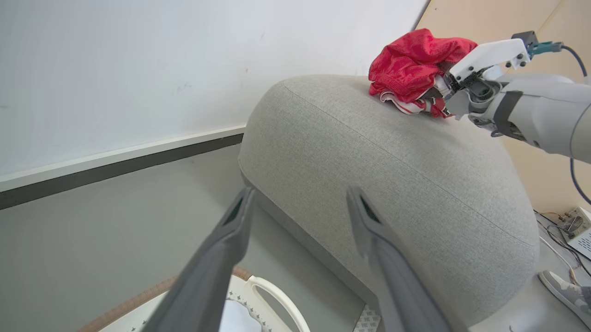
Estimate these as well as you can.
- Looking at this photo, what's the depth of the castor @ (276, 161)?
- This image doesn't seem to have a castor in it.
- quick check: pixel (240, 100) or pixel (151, 193) closer to cam?
- Between pixel (240, 100) and pixel (151, 193), the one that comes first in depth is pixel (151, 193).
- does the camera sit more than 6.4 inches from the seat @ (392, 152)
- Yes
